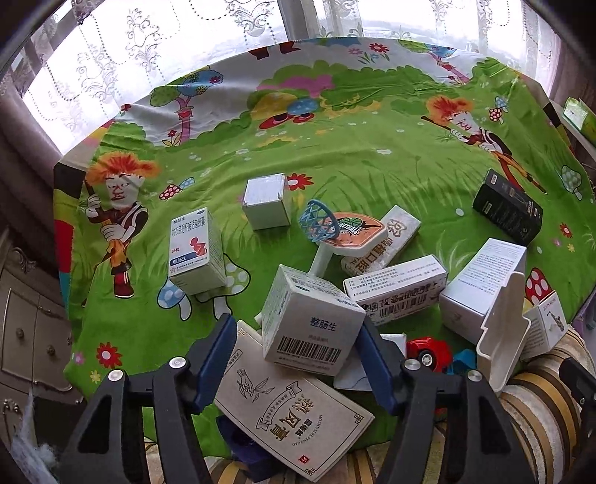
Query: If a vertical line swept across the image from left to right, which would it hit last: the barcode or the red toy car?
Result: the red toy car
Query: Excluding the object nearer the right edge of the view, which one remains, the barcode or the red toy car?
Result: the barcode
